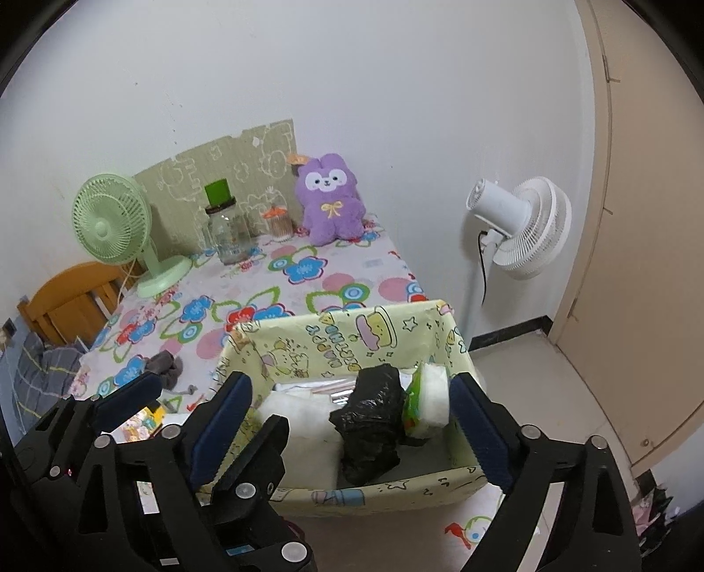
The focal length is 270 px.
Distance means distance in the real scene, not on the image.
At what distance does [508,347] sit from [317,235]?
1091 mm

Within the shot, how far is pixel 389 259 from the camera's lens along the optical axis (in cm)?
49.5

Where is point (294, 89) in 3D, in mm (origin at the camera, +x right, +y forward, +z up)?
(-131, 484, 501)

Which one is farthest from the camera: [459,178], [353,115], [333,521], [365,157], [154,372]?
[459,178]

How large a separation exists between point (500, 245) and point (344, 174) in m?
0.442

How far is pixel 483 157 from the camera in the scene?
0.640m

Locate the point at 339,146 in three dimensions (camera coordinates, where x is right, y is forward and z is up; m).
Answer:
(-0.027, 0.591, 0.382)

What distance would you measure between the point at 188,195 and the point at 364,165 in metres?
0.469

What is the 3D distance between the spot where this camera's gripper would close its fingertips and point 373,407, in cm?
8.5

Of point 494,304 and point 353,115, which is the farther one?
point 494,304

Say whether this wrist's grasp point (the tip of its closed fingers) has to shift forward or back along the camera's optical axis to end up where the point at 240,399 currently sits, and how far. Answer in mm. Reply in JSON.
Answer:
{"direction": "back", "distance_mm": 31}

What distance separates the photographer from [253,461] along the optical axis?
0.083m

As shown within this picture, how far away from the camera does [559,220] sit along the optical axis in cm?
46.0

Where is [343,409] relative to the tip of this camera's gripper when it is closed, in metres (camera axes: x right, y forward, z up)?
(-0.006, 0.076, -0.050)

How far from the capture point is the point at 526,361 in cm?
106.4

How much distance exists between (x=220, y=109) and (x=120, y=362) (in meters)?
0.599

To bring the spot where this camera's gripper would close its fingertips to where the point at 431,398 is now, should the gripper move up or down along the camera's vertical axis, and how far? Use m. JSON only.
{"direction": "down", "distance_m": 0.032}

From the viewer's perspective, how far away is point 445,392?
0.595 ft

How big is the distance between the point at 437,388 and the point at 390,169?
24.26 inches

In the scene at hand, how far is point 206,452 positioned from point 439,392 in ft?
0.524

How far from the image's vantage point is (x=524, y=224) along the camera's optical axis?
0.552 m

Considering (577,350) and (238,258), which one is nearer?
(238,258)

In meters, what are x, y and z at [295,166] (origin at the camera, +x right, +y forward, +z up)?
(-0.135, 0.604, 0.336)

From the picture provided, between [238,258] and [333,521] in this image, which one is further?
[238,258]

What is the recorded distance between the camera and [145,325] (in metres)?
0.439

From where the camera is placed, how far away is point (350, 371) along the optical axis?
0.882ft

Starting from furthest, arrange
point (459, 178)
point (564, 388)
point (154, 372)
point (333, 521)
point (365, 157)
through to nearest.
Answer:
point (564, 388) → point (459, 178) → point (365, 157) → point (154, 372) → point (333, 521)
